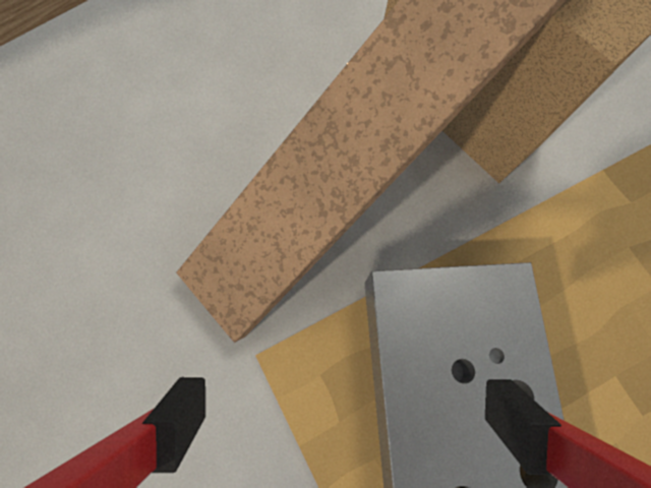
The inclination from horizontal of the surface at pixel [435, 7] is 32°.
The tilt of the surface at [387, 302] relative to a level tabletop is 0°.
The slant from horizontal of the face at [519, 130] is 90°.
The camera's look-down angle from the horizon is 73°.
